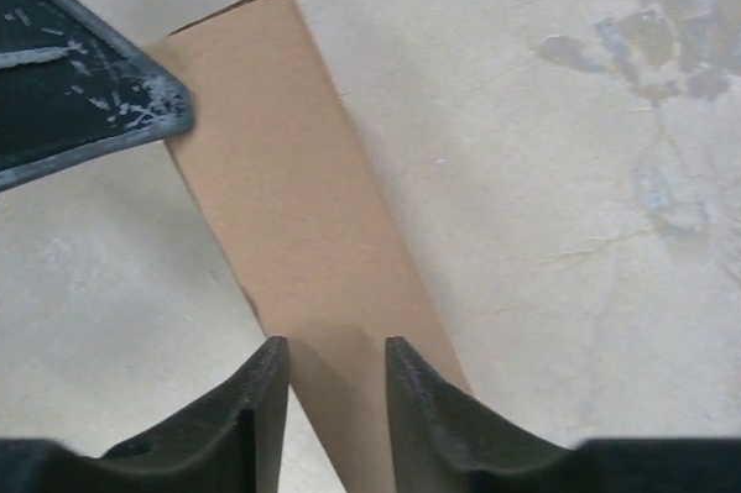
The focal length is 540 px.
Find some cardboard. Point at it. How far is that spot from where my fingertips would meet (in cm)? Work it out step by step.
Where the fingertips would meet: at (335, 346), depth ~ 15.0 cm
Cardboard: at (271, 160), depth ~ 15.3 cm
Forward = object depth - fingertip depth = 15.3 - 15.0 = 0.3 cm
Right of the fingertips ~ -1.8 cm
Down from the fingertips ~ -5.3 cm
Distance = sqrt(forward**2 + right**2 + down**2) = sqrt(0.3**2 + (-1.8)**2 + (-5.3)**2) = 5.6 cm
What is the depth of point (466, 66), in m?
0.24
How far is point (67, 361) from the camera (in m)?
0.26
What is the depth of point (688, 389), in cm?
27.3
